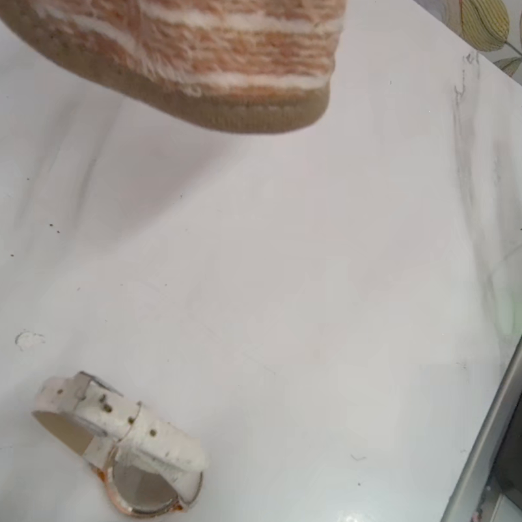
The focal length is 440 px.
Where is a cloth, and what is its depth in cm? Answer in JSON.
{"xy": [196, 17], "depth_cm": 9.6}
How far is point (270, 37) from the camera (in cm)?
10.1
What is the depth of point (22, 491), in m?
0.15
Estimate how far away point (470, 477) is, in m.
0.21
